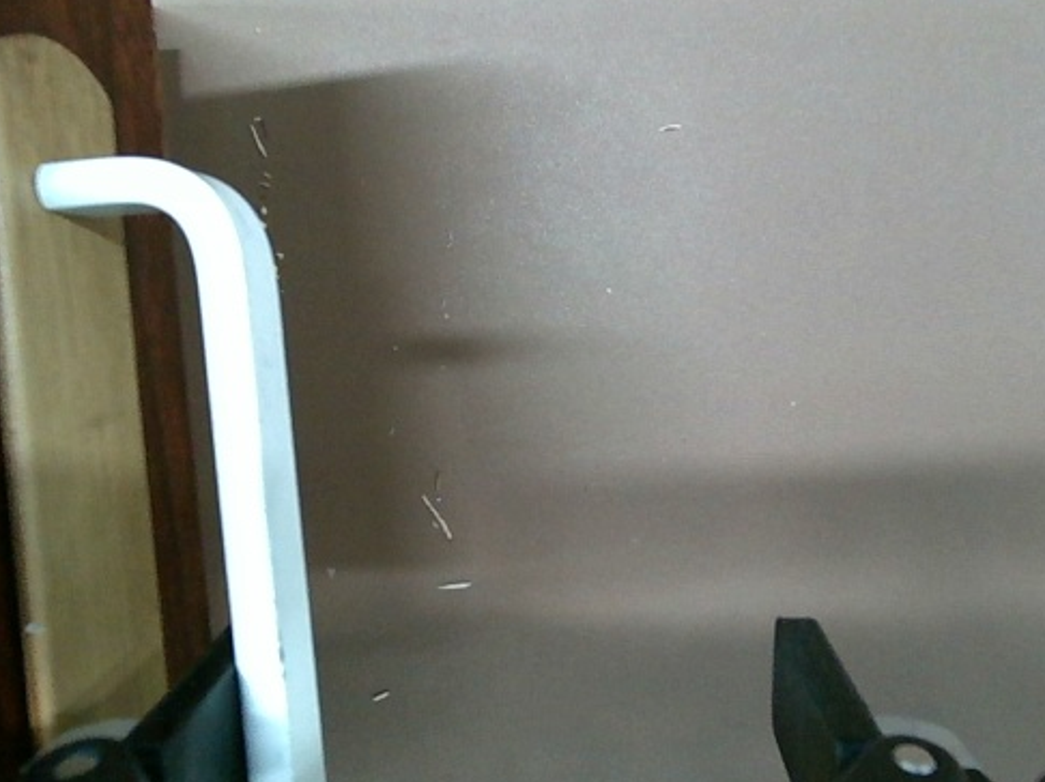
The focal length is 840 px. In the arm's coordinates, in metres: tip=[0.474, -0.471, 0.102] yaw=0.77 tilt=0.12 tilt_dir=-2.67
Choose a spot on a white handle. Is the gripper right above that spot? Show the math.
White handle: at (110, 185)
Where the gripper would land: (590, 493)
Offset right in the picture ≈ -0.058 m
Offset up in the picture ≈ 0.087 m
Picture right, in the arm's axes = (cos(yaw), sin(yaw)) = (cos(0.77), sin(0.77)) = (0.718, 0.696)
Picture up, in the arm's axes = (-sin(yaw), cos(yaw)) = (-0.696, 0.718)
Move = offset right * picture right + offset up * picture up = -0.058 * (0.718, 0.696) + 0.087 * (-0.696, 0.718) = (-0.102, 0.022) m
Target = tip + move = (0.474, -0.471) + (-0.102, 0.022) = (0.372, -0.449) m
Distance to move = sqrt((-0.102)^2 + 0.022^2) = 0.104 m
Lined up (within 0.02 m)? 0.104 >= 0.02, so no
